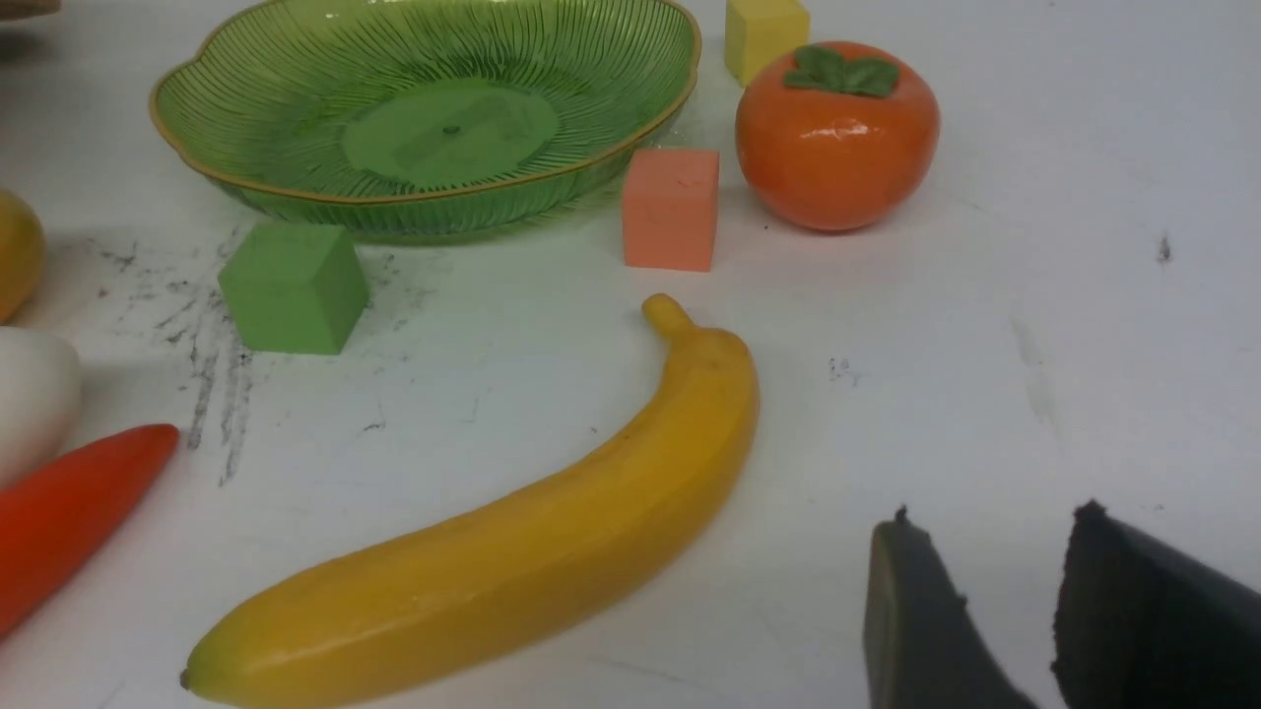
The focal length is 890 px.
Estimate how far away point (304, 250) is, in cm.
31.9
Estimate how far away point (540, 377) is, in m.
0.316
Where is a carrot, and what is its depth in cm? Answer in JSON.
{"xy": [67, 505], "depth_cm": 25.3}
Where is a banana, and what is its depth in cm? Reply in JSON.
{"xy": [405, 612], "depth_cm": 21.5}
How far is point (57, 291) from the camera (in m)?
0.364
